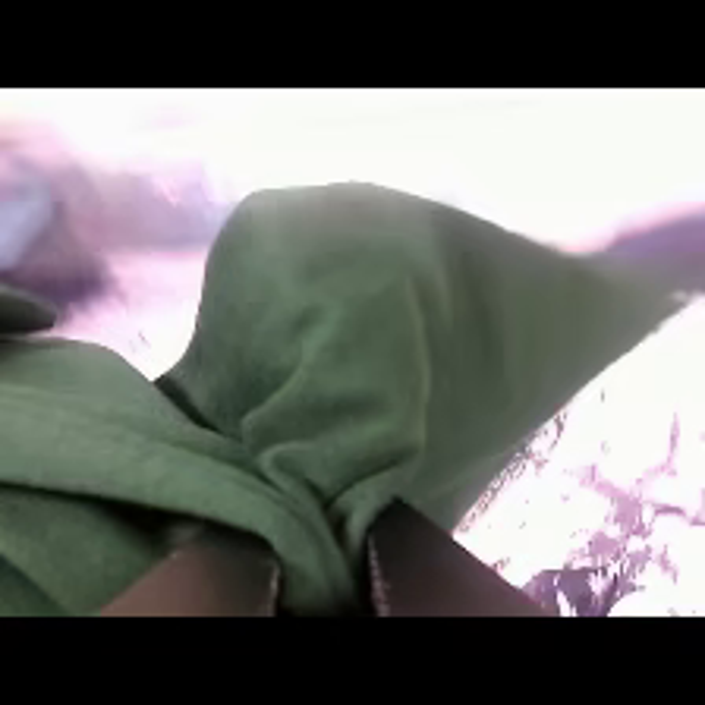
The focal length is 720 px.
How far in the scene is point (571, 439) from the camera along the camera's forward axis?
0.65 metres

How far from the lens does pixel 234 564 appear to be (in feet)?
0.37

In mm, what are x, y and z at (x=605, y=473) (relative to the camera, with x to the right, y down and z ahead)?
(258, 71, 624)

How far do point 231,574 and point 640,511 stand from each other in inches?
22.49

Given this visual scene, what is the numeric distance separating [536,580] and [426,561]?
52.0cm

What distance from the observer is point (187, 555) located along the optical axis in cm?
11.4

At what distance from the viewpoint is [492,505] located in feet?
2.08

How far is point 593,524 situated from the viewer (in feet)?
1.98

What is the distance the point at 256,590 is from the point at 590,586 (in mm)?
536

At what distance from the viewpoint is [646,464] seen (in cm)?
61.8

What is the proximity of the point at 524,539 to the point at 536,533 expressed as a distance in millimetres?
12

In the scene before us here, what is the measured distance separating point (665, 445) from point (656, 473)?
0.094 feet

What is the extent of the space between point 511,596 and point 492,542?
539mm

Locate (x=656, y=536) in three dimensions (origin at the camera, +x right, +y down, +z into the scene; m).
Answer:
(0.282, 0.117, 0.585)

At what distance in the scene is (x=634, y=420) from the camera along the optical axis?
0.64 m

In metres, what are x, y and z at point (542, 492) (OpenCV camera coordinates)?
(0.205, 0.088, 0.628)

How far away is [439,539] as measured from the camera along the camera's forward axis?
0.12 m

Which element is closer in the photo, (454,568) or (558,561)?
(454,568)

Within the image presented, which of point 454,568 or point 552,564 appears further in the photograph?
point 552,564

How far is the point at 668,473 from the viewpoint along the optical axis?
60.9 centimetres
